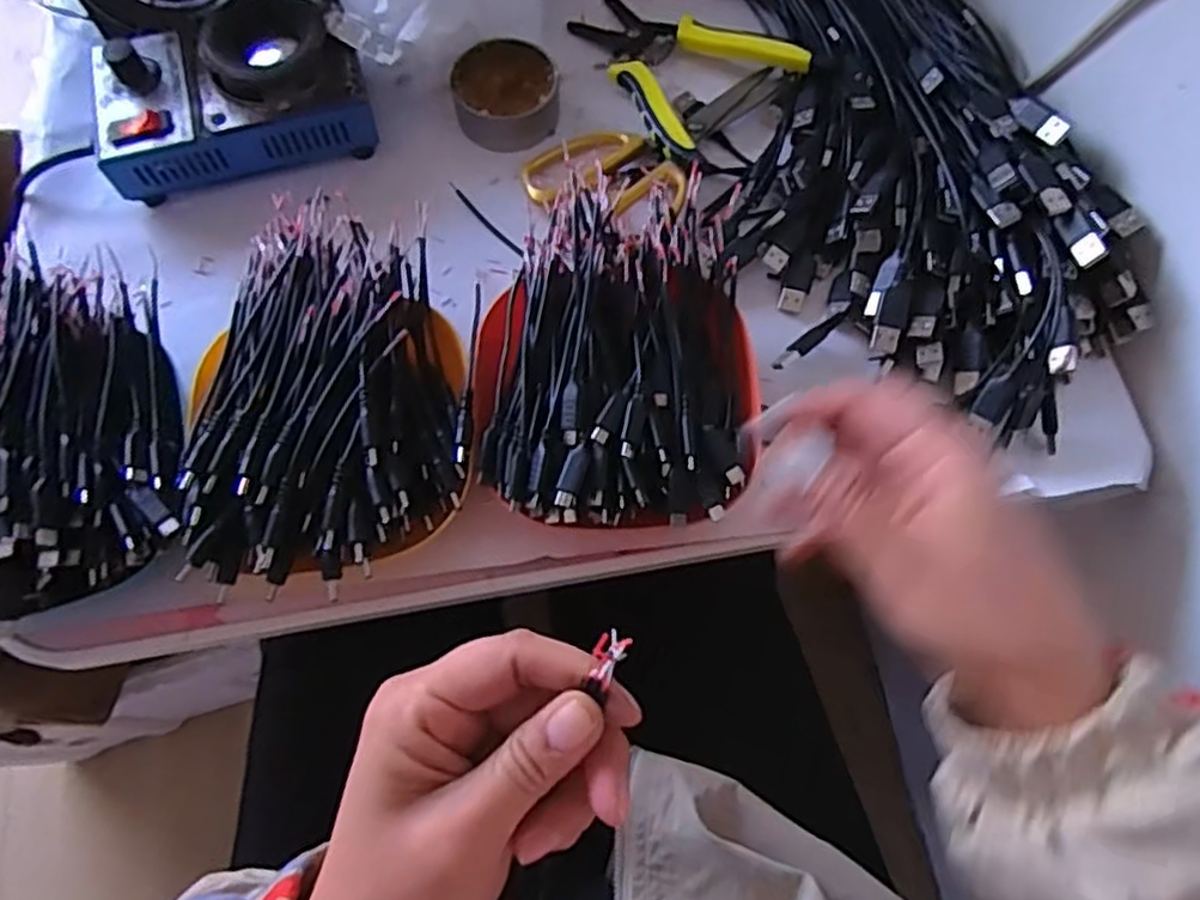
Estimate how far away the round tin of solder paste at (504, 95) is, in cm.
48.0
